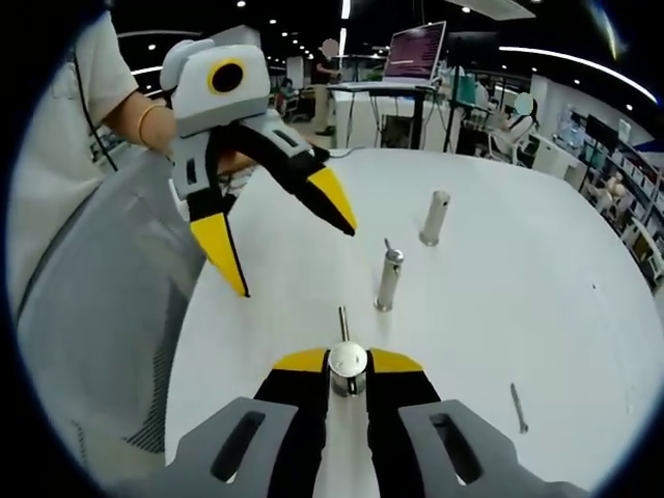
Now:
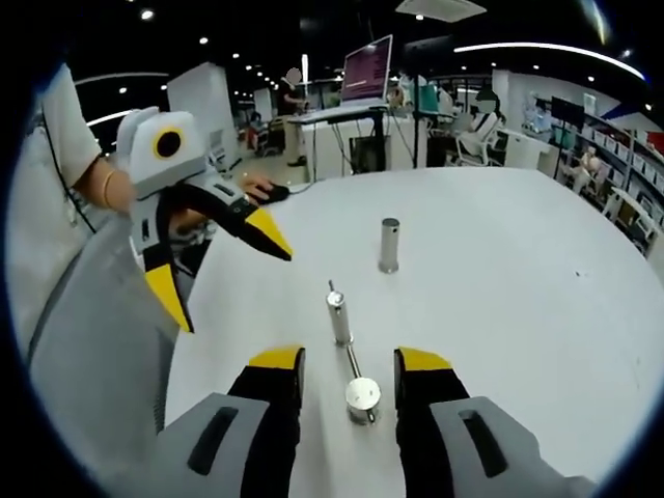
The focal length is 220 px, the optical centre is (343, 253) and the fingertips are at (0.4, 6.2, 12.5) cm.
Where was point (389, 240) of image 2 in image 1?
[436, 212]
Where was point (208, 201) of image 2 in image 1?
[265, 149]
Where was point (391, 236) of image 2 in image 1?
[440, 208]
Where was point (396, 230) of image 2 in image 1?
[446, 204]
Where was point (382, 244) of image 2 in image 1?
[428, 215]
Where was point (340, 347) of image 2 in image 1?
[380, 310]
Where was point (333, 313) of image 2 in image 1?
[389, 272]
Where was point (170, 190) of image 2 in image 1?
[222, 130]
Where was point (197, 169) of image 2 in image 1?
[256, 111]
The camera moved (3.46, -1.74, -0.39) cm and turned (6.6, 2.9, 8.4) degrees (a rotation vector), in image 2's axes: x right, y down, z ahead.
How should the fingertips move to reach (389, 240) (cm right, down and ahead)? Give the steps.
Match in image 1: (436, 212)
Lens distortion: too large to triangulate
Depth ≈ 23.4 cm
Right of the camera = (x - centre x) × depth / focal length = (389 - 343) × 23.4 / 220 = 4.9 cm
Down from the camera = (y - centre y) × depth / focal length = (240 - 253) × 23.4 / 220 = -1.4 cm
From the fingertips = (right, down, depth) - fingertips = (4.9, -1.4, 23.4) - (0.4, 6.2, 12.5) = (4.5, -7.6, 10.9) cm
Between the fingers? no
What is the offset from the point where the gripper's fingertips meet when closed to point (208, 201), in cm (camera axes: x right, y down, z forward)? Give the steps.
Match in image 1: (265, 149)
Lens distortion: too large to triangulate
Depth ≈ 16.4 cm
Right of the camera ≈ -11.9 cm
Down from the camera ≈ -4.6 cm
From the fingertips = (right, down, depth) - fingertips = (-11.9, -4.6, 16.4) - (0.4, 6.2, 12.5) = (-12.3, -10.8, 3.9) cm
Between the fingers? no
